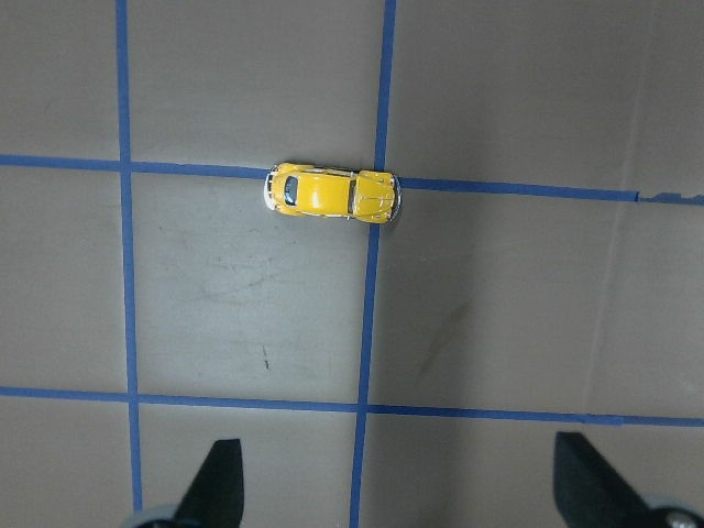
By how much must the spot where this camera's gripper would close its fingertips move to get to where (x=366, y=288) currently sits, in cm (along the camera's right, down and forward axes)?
(0.0, -3.5, 35.4)

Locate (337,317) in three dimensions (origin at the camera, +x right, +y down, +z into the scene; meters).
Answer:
(-0.018, 0.052, 0.520)

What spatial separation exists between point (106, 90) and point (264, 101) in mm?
145

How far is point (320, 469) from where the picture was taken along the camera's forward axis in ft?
1.830

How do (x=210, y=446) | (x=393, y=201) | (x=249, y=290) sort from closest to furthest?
(x=393, y=201), (x=249, y=290), (x=210, y=446)

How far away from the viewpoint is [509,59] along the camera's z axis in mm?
468

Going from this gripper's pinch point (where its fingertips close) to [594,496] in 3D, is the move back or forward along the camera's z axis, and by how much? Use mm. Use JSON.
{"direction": "back", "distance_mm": 40}

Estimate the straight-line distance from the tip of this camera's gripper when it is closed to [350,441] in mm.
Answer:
413

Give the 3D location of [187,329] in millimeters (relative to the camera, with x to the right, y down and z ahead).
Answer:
(-170, 65, 520)

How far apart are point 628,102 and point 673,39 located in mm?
67

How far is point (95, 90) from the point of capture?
0.467m

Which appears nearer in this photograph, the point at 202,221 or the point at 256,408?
the point at 202,221

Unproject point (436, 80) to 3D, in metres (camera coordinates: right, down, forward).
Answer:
(0.075, -0.171, 0.471)

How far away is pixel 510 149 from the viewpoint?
19.14 inches

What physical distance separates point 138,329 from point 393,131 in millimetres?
322

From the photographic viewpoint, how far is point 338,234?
50.2 cm

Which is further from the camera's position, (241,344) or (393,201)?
(241,344)

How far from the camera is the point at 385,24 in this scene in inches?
18.09

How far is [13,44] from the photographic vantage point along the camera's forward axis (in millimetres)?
457

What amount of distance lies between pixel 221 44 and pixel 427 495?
1.671 ft

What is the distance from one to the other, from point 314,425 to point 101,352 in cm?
23.2

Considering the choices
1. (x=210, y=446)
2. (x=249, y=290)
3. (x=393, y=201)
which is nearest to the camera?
(x=393, y=201)

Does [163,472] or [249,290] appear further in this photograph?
[163,472]

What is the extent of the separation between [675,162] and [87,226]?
57.3 cm

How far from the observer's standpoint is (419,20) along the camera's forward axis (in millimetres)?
459

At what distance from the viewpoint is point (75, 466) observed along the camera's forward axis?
55.1cm

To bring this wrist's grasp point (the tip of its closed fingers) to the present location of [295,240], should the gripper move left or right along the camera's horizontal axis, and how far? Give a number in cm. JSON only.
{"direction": "left", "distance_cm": 7.1}
